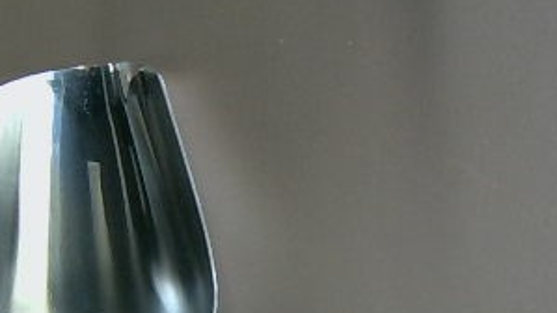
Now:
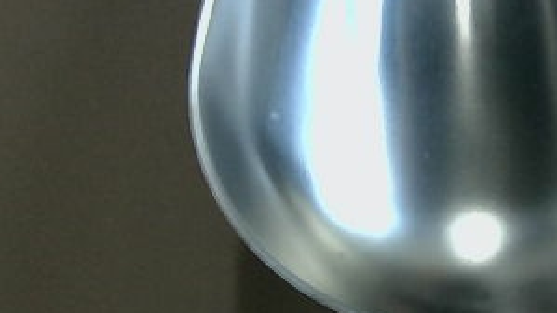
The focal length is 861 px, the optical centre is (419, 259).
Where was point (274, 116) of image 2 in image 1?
out of view
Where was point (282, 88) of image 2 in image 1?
[4, 305]
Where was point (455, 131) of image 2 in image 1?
out of view
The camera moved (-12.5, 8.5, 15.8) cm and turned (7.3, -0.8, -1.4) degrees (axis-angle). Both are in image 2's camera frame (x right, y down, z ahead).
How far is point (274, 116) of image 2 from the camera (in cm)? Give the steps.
Match in image 1: out of view, so can't triangulate
Depth ≈ 15.8 cm
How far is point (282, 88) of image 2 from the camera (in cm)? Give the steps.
Match in image 1: (4, 305)
Lens distortion: small
With the camera's turn undone = (4, 305) rotated by (-7.3, 0.8, 1.4) degrees = (11, 406)
Shift in y = 406 - 88 = 318 px
Pixels from centre = 406 - 259 = 147 px
Depth = (focal length · move down - pixels from centre · move ahead) / shift = (861 · 8.5 - 147 · 15.8) / 318 = (7318.5 - 2322.6) / 318 = 4995.9 / 318 = 15.7 cm
